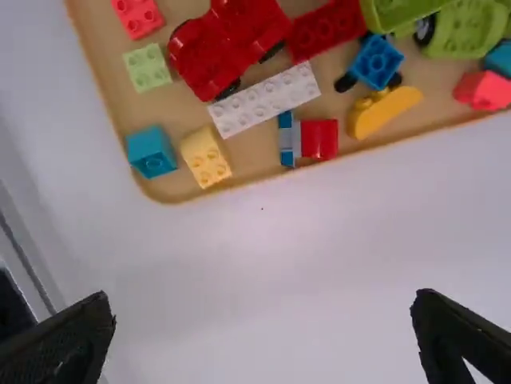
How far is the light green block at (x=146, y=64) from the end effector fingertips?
24.4 centimetres from the fingertips.

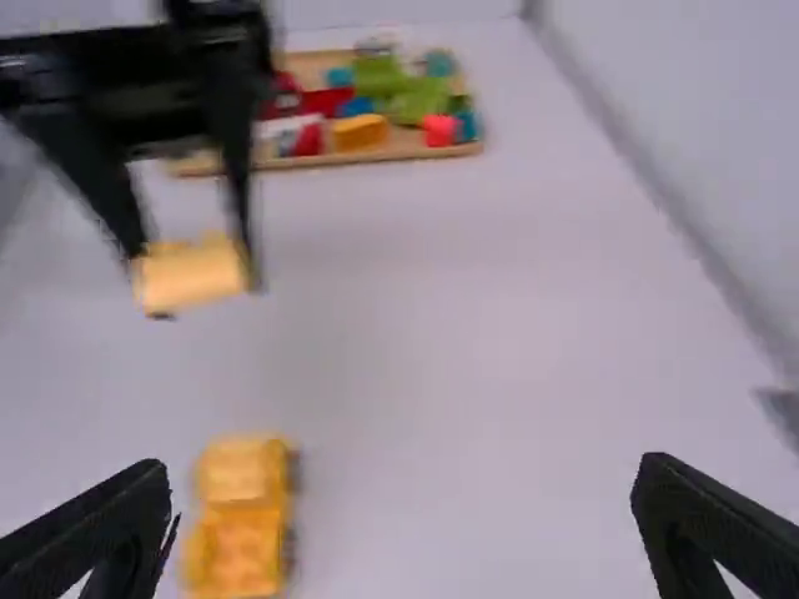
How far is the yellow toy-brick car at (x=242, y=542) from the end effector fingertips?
23.6 centimetres from the fingertips.

